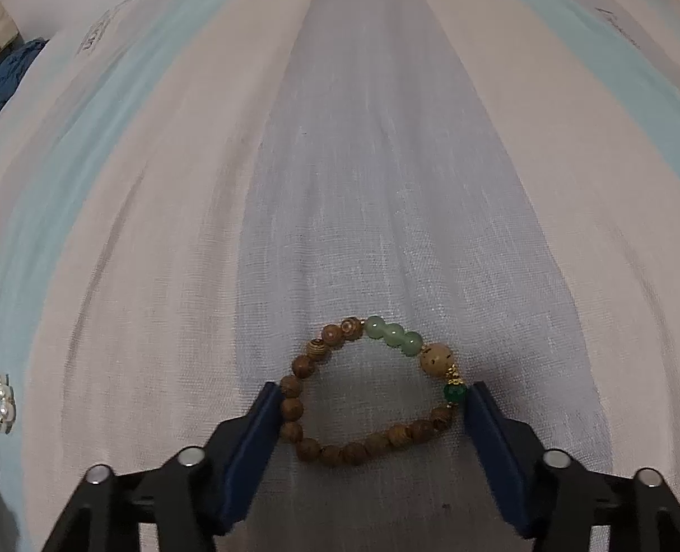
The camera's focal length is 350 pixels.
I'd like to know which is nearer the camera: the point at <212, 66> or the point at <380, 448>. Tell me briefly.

The nearer one is the point at <380, 448>.

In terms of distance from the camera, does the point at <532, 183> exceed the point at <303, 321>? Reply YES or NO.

YES

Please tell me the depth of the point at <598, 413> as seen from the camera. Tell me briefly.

3.7 inches, roughly.

